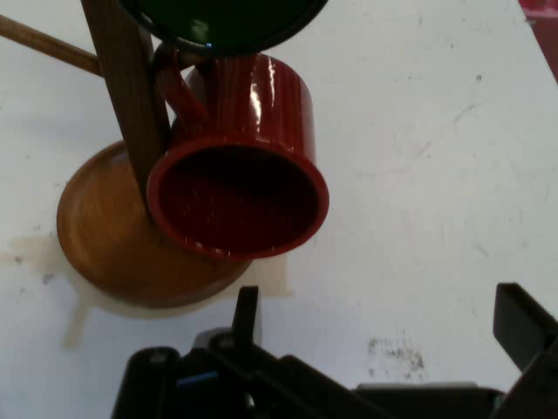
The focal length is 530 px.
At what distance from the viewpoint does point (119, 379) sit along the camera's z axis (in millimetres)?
321

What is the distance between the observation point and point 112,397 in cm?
31.4

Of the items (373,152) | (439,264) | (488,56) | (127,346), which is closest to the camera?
(127,346)

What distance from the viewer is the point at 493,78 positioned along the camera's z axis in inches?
19.25

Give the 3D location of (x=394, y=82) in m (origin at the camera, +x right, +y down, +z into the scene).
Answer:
(0.105, -0.116, 0.485)

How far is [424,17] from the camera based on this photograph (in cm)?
54.6

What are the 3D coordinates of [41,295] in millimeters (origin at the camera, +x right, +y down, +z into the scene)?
(-158, 57, 354)

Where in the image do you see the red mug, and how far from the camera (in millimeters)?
(236, 180), 360 millimeters

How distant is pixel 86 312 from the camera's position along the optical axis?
34.6 cm

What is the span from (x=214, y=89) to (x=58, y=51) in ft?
0.260

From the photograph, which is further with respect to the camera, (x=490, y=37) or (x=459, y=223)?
(x=490, y=37)

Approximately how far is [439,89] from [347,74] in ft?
0.277

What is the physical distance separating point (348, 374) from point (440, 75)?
30.1cm

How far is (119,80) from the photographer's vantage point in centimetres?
26.7

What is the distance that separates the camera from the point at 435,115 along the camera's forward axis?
1.507 ft

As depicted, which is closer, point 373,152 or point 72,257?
point 72,257

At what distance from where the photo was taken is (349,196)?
40.5 cm

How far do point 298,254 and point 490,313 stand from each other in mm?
131
